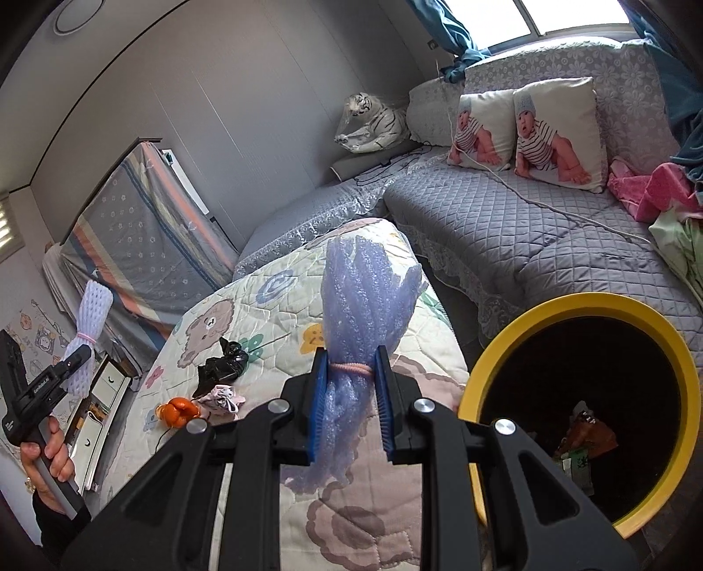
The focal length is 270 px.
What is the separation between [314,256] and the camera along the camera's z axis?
59.6cm

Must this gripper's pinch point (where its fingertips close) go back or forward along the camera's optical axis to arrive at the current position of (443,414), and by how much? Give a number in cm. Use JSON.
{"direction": "back", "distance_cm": 5.7}

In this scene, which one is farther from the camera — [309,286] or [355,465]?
[309,286]

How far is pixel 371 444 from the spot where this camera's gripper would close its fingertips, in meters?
0.126

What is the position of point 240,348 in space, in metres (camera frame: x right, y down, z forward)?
(-0.181, 0.103, 0.410)

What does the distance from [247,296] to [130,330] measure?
2.304 m

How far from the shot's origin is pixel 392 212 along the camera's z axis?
1.257 m

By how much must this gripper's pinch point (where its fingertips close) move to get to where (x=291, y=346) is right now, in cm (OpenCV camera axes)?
(-8.7, 5.2, 24.8)

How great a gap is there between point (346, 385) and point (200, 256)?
6.727ft

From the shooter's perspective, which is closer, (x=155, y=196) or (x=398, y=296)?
(x=398, y=296)

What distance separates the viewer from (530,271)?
0.453 meters

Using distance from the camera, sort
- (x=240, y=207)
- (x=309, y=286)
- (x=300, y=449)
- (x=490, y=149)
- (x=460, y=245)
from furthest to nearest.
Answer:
1. (x=240, y=207)
2. (x=490, y=149)
3. (x=460, y=245)
4. (x=309, y=286)
5. (x=300, y=449)

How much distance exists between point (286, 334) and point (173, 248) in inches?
72.84

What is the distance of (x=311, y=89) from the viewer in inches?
71.80

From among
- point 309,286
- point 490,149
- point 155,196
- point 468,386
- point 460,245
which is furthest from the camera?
point 155,196

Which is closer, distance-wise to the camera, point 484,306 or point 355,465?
point 355,465

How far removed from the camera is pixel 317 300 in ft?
1.433

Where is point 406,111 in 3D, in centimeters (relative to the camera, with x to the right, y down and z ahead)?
(44.9, -142.5, 184.8)

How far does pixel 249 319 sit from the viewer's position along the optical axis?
52.8cm

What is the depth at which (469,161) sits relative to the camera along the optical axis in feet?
3.299

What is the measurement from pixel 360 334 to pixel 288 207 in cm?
217.5

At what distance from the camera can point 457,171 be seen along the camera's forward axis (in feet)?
3.483

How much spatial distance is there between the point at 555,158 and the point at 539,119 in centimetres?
15.0

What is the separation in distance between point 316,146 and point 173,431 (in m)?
2.248

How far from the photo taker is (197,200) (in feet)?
6.596

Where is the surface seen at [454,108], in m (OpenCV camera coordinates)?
(0.600, -1.027, 1.241)

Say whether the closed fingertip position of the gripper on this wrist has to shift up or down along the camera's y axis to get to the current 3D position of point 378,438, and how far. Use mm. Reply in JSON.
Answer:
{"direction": "down", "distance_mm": 96}
